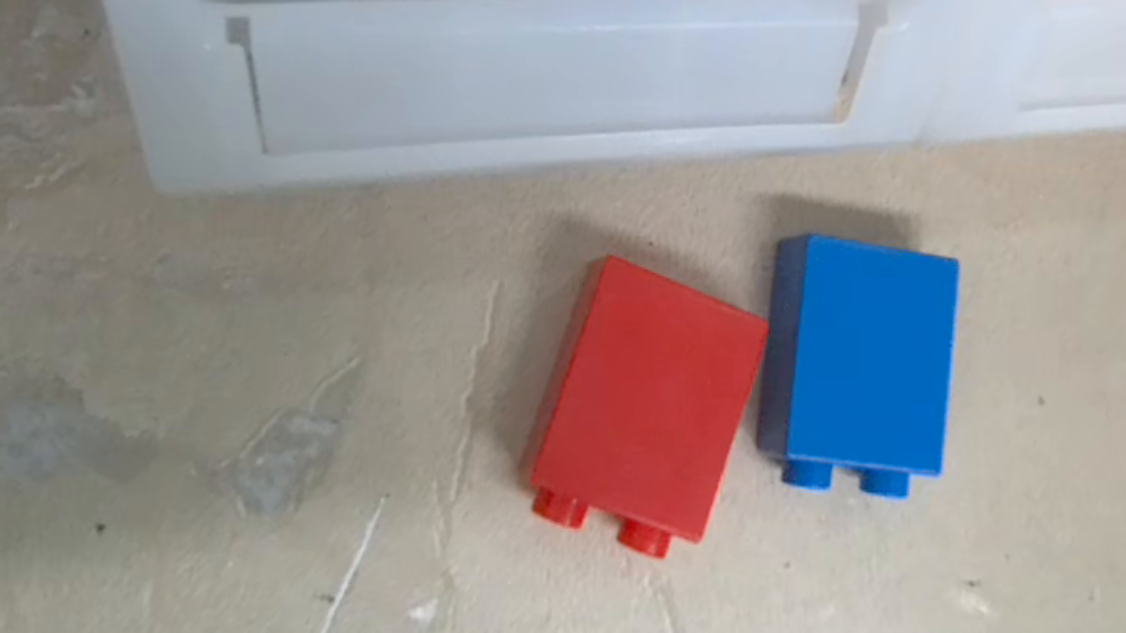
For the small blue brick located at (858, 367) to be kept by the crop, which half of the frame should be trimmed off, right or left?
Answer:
left
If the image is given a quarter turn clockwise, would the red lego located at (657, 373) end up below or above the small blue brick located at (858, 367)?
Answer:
above
